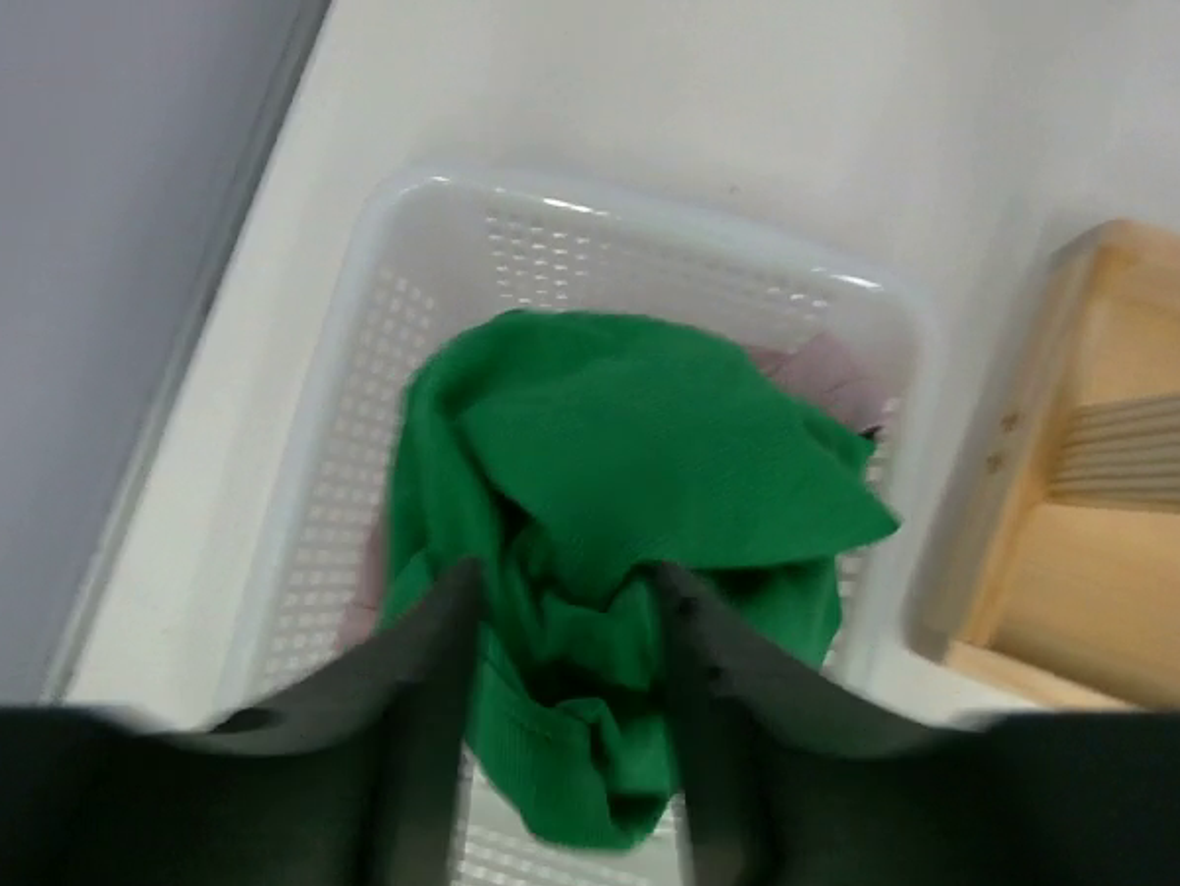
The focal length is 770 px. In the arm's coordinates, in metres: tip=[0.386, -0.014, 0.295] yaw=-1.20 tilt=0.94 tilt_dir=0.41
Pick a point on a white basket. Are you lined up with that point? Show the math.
White basket: pixel (346, 415)
Where the gripper would land if it went straight down: (607, 550)
Offset right in the picture ≈ -0.119 m
Offset up in the picture ≈ 0.062 m
Picture right, in the arm's axes = (cos(yaw), sin(yaw)) = (cos(-1.20), sin(-1.20)) = (0.362, -0.932)
Picture up, in the arm's axes = (-sin(yaw), cos(yaw)) = (0.932, 0.362)
Move = offset right × picture right + offset up × picture up = -0.119 × (0.362, -0.932) + 0.062 × (0.932, 0.362) = (0.015, 0.133) m
New position = tip + move = (0.386, -0.014) + (0.015, 0.133) = (0.401, 0.119) m
Length of the move = √(0.015² + 0.133²) = 0.134 m
Lined up (within 0.02 m)? 0.134 ≥ 0.02, so no
